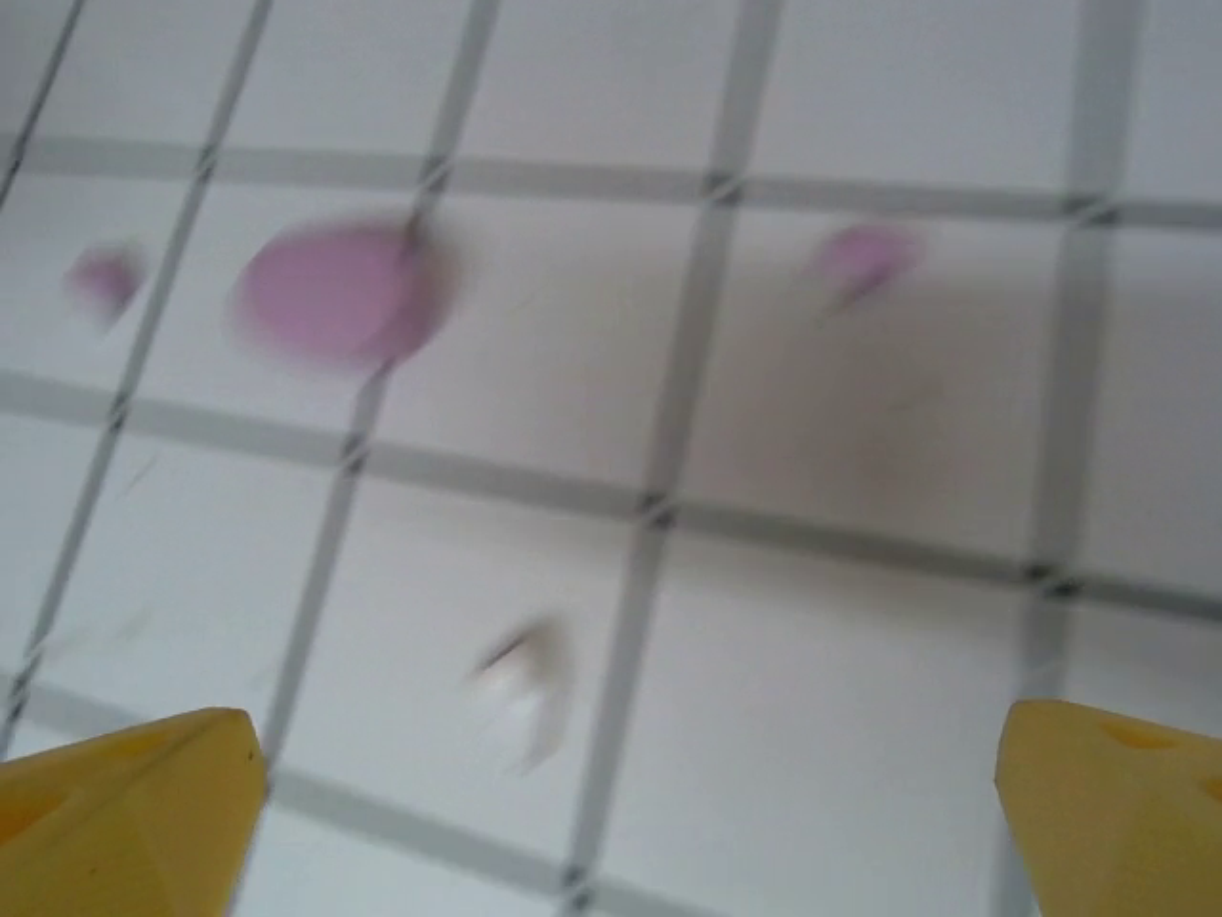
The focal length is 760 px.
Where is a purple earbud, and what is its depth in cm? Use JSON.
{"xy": [105, 277], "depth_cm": 28.5}
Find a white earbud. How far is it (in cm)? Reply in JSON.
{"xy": [526, 679], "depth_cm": 20.9}
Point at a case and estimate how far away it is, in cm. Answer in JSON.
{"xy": [344, 293], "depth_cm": 22.6}
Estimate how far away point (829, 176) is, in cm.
22.2
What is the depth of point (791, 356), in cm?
21.2
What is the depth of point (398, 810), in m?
0.208
